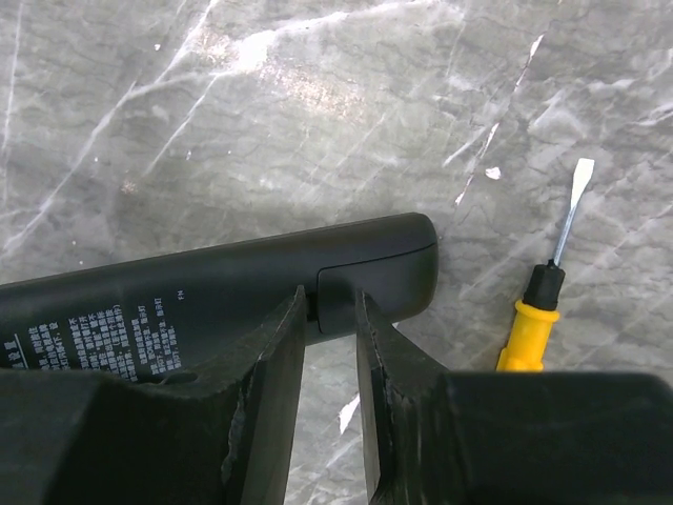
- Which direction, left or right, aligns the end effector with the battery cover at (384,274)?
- For the battery cover at (384,274), it's right.
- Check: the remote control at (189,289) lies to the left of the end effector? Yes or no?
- Yes.
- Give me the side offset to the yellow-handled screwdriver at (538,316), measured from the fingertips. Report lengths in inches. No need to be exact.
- It comes to 4 in to the right.
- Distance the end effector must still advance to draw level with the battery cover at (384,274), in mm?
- Around 15 mm forward.
